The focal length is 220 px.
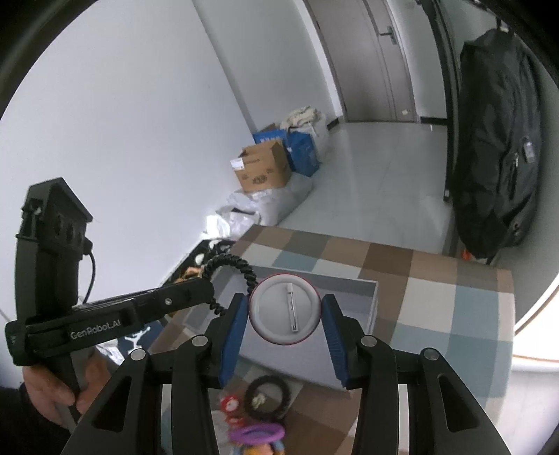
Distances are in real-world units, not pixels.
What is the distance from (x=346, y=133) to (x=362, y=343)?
7.347 feet

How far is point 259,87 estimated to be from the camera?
1224 mm

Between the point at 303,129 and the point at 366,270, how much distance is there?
1.296 meters

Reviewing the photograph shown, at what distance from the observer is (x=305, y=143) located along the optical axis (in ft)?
4.171

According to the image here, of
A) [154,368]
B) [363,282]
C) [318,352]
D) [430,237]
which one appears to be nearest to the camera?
[154,368]

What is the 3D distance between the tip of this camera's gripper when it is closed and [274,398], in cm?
13.2

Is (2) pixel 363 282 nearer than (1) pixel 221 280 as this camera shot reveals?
Yes

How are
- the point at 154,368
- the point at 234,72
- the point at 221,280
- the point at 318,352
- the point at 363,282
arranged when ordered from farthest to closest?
the point at 234,72, the point at 221,280, the point at 318,352, the point at 363,282, the point at 154,368

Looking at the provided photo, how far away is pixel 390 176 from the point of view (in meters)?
1.147

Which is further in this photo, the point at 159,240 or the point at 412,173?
the point at 412,173

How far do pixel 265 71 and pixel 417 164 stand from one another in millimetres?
1267

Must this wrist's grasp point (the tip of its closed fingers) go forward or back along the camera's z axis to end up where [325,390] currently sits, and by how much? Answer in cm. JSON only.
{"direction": "forward", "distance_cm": 4.3}

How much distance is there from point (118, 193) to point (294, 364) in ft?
3.229

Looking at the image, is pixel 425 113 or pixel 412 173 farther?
pixel 425 113

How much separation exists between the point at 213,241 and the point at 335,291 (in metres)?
0.996

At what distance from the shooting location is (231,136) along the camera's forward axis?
113.8 centimetres

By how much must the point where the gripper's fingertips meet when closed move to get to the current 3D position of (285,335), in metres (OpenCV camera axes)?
(-0.001, 0.013, -0.019)

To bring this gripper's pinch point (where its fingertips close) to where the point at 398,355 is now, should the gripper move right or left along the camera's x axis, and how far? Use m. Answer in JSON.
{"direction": "right", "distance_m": 0.044}

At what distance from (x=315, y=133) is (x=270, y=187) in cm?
55.8

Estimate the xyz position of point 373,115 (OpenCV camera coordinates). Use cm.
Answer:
(97.1, -141.2, 194.6)

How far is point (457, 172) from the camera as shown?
0.372m

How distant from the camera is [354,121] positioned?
214.2 centimetres

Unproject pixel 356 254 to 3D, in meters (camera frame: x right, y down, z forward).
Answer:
(0.098, 0.016, 0.286)

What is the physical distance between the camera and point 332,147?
1.703m

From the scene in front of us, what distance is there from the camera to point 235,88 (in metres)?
1.088

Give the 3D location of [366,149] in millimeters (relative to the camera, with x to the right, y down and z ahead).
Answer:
(638, -742, 1508)

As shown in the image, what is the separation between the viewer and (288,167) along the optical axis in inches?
46.77
